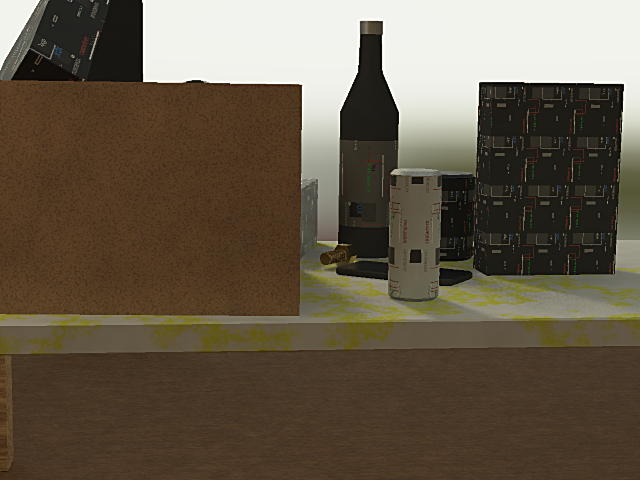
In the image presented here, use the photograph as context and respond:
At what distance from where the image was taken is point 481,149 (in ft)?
4.47

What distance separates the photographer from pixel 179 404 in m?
3.70

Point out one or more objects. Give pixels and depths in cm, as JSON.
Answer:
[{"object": "box", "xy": [547, 178], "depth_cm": 134.1}, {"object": "bottle", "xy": [367, 151], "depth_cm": 145.0}]

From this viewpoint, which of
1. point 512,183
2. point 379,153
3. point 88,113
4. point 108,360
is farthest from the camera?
point 108,360

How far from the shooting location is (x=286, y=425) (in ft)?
11.45

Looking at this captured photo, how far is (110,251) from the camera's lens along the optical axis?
1.08 meters

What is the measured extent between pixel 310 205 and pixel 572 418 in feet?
7.57

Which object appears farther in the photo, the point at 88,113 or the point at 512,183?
the point at 512,183

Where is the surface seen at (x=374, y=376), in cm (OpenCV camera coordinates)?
(19.4, 48.7, 409.2)

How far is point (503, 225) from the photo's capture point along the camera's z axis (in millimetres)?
1341

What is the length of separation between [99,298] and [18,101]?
0.20 metres

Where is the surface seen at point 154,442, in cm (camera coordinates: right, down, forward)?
(-47.8, 58.4, 330.9)

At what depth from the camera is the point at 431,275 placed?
1177 mm

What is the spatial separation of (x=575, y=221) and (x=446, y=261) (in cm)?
18.0

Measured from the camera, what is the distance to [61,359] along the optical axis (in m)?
4.28

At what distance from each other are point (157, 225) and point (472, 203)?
51.2 centimetres

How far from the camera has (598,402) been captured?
3.79 m

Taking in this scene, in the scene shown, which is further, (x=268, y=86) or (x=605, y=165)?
(x=605, y=165)
